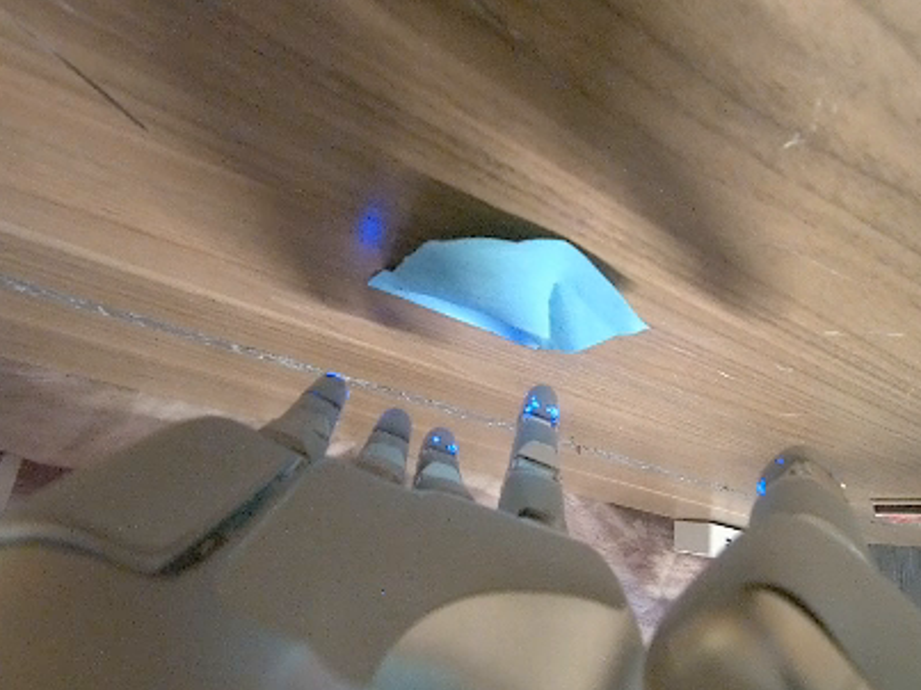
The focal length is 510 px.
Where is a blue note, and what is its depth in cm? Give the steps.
Pixel: (508, 293)
Edges: (421, 246), (641, 330)
Size in pixels = √((641 - 421)² + (330 - 246)²) = 235 px
True size ≈ 7.2 cm
Distance = focal length × true size / size in pixels = 510 × 7.2 / 235 = 15.6 cm
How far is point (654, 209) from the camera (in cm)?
12.6
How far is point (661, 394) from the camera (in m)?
0.256
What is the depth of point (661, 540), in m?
0.799
